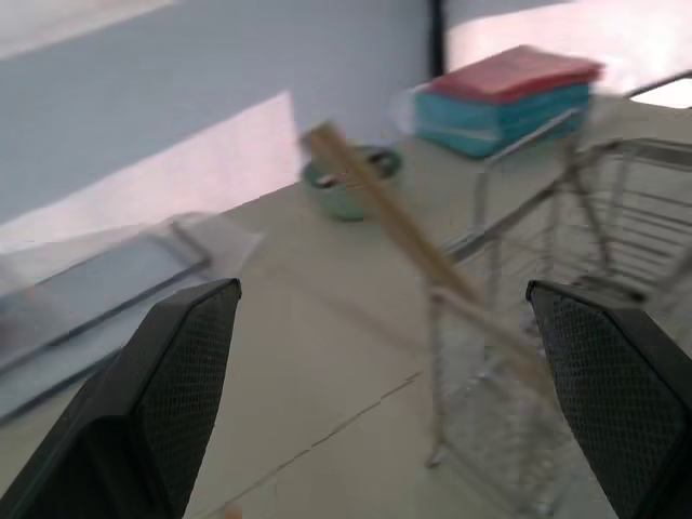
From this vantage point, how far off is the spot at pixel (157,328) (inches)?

2.8 in

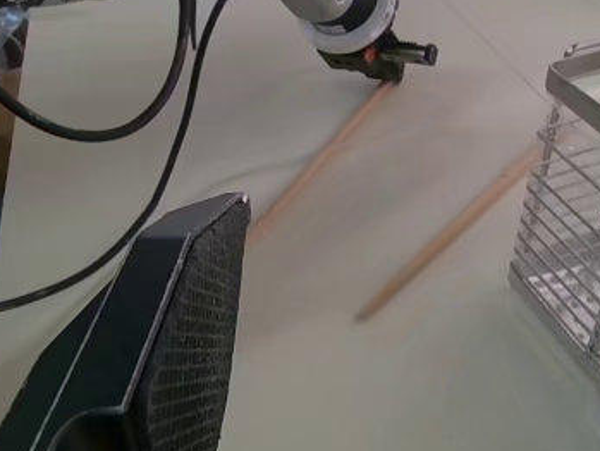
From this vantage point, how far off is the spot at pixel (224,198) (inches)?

3.8 in

